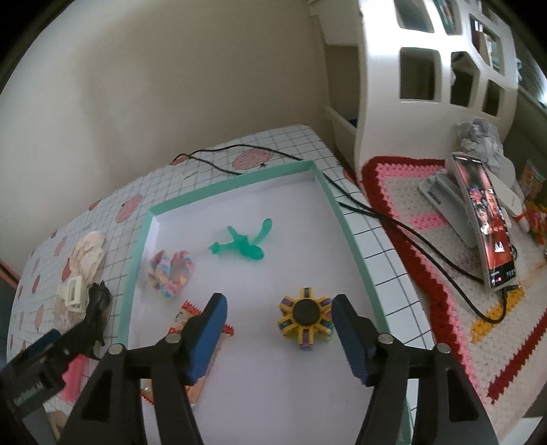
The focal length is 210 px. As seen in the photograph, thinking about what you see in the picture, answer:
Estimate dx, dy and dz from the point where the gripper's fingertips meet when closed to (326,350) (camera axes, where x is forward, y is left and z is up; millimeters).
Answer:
(13, -36, -46)

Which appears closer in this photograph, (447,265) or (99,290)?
(447,265)

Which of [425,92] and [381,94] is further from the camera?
[425,92]

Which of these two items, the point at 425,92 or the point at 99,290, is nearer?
the point at 99,290

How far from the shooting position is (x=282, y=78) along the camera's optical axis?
1.191 ft

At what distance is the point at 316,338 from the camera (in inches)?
5.88

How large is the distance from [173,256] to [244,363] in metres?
0.124

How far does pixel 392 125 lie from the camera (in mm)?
192

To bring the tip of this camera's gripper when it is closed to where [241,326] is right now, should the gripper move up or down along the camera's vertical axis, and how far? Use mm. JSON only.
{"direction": "down", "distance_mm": 35}

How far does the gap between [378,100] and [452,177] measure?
0.153 meters

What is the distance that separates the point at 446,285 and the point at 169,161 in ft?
1.987

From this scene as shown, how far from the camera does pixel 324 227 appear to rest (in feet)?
0.687

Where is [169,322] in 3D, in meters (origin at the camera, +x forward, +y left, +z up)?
(0.177, 0.106, -0.080)

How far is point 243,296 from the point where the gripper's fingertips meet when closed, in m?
0.062

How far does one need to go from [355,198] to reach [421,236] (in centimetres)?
8.9

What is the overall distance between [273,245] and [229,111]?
0.379 metres

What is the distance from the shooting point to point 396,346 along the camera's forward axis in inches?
2.56

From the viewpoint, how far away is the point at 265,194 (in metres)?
0.253

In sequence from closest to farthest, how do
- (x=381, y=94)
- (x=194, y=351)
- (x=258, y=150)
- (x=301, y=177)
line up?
1. (x=194, y=351)
2. (x=381, y=94)
3. (x=301, y=177)
4. (x=258, y=150)

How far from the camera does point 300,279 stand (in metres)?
0.181

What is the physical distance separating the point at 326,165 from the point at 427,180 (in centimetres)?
14.4

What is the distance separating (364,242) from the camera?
0.645 ft

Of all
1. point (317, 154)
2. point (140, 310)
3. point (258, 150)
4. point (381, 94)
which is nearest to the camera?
point (381, 94)

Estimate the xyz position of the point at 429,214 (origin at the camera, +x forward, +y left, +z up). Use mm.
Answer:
(211, -190, 34)

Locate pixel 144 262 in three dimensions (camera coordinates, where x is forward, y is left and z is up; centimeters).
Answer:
(21.8, 16.1, -2.5)

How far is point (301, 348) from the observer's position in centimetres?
14.5

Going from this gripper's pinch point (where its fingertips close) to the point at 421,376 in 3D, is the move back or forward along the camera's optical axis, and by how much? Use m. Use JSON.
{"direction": "back", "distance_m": 0.073}
